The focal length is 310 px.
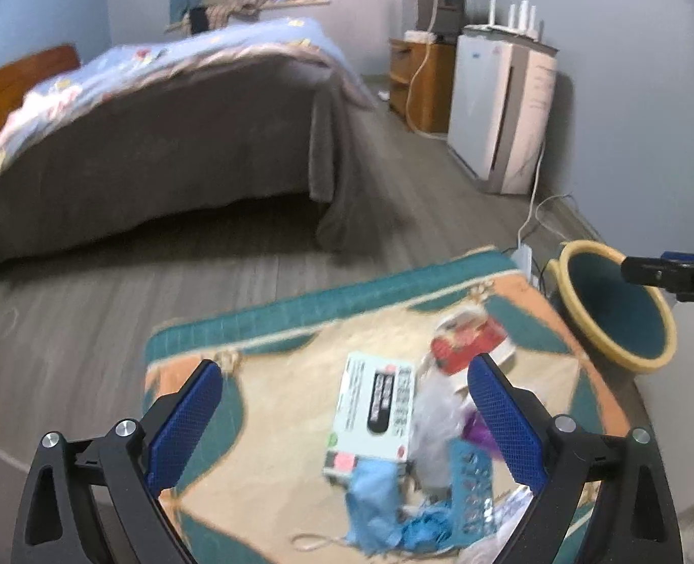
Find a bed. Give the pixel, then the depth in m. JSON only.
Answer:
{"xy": [154, 142], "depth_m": 0.613}

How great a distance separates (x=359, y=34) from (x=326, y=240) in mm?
2788

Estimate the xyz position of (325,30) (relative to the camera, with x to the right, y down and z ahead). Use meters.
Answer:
(-0.212, -2.430, 2.293)

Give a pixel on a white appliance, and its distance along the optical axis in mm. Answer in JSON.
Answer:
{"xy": [499, 112], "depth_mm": 834}

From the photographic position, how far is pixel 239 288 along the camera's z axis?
72.4 centimetres

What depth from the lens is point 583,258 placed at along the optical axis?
428 mm

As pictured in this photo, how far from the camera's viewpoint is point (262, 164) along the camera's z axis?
67.7 cm

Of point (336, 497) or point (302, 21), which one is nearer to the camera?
point (336, 497)

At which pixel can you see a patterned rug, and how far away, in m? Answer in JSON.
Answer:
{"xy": [265, 396], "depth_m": 0.300}

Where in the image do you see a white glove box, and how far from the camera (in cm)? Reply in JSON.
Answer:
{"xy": [377, 411], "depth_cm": 27.2}

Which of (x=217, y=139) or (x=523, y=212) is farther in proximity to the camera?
(x=523, y=212)

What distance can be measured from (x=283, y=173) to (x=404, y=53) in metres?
1.215

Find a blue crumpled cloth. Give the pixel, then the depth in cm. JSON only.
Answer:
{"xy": [377, 502], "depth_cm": 18.2}

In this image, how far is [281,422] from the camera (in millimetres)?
282

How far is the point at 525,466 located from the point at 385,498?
0.167m

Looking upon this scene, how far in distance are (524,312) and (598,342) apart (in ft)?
0.374

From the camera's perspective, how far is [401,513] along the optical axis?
21.2cm

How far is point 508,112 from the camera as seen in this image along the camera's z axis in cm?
82.5

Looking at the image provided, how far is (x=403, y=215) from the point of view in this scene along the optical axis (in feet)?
3.079

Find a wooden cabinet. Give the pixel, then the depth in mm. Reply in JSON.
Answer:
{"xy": [423, 86], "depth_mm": 1318}

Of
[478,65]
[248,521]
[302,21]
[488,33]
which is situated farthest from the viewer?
[302,21]

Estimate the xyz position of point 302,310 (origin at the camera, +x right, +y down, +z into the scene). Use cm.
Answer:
(-5.2, 3.3, 36.6)

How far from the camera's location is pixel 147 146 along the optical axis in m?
0.615
